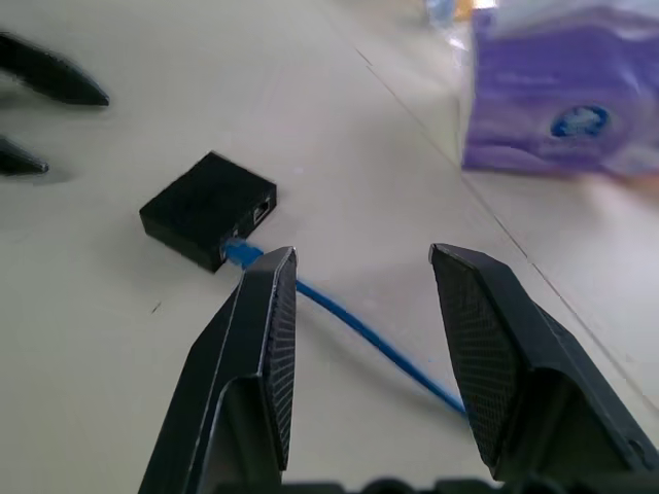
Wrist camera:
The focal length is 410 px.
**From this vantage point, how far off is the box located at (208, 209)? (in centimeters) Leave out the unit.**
20.0

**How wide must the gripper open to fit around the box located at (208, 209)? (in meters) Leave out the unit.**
0.056

